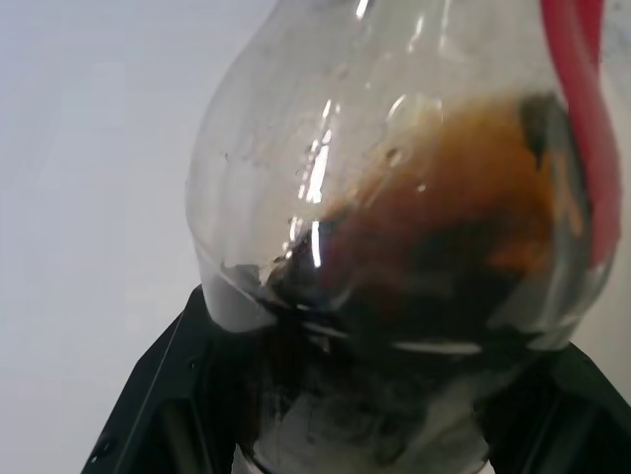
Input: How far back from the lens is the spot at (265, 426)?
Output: 0.065 metres
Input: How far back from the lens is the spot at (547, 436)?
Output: 0.070 metres
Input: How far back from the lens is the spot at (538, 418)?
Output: 0.067 metres
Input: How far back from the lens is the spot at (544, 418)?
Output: 0.067 metres
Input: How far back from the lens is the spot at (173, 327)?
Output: 0.067 metres
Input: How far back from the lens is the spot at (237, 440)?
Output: 0.068 metres
